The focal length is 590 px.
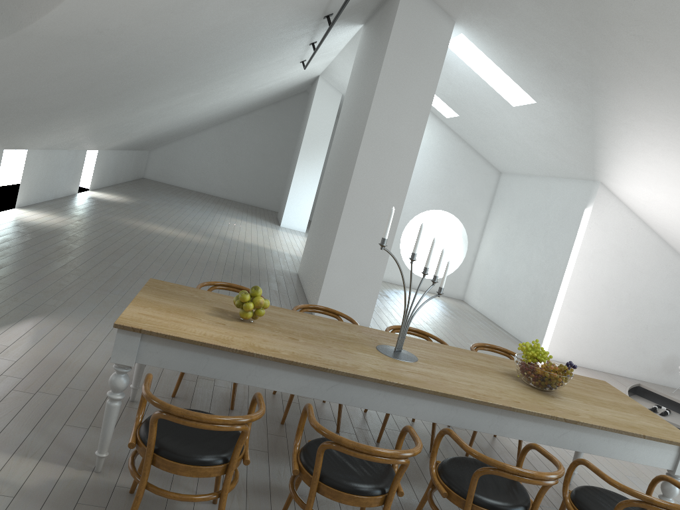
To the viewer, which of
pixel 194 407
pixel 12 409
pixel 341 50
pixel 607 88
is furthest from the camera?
pixel 341 50

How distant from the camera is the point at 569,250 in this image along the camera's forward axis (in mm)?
8500

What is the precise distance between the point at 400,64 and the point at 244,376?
4922 mm

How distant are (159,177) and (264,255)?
1001cm

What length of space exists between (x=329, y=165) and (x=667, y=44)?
5.43 metres

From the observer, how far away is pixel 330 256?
279 inches

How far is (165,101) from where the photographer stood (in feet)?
30.8

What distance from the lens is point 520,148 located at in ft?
30.6

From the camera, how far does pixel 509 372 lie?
386 centimetres

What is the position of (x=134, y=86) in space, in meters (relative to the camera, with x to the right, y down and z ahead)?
(-2.46, -1.81, 7.06)

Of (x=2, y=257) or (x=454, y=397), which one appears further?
(x=2, y=257)

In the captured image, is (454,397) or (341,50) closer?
(454,397)

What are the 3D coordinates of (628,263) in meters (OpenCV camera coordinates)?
(4.13, 0.38, 8.42)

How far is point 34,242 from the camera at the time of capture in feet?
23.5

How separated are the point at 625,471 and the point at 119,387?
13.8 ft

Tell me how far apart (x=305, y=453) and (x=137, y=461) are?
3.41 ft

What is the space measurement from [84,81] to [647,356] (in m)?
8.29

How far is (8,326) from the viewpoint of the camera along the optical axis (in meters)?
4.45

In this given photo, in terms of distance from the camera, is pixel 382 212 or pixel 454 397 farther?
pixel 382 212

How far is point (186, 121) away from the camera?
13929 mm

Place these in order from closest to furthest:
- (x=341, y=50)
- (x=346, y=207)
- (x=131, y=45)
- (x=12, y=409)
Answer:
(x=12, y=409), (x=131, y=45), (x=346, y=207), (x=341, y=50)

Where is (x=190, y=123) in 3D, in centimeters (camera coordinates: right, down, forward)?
(-378, -290, 1494)

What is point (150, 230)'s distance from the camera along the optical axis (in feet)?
32.9
